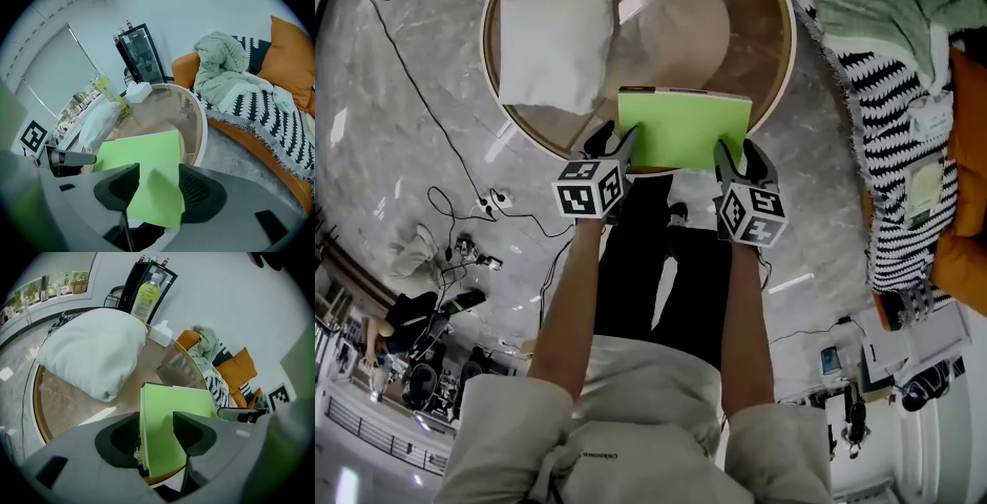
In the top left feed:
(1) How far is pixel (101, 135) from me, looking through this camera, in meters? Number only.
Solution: 0.249
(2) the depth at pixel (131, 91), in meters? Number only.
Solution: 0.330
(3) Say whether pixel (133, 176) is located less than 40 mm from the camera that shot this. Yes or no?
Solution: No.
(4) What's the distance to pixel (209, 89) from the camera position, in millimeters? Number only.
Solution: 309
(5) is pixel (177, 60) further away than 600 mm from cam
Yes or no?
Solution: No.
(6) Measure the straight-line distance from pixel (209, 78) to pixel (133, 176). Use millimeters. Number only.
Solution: 503
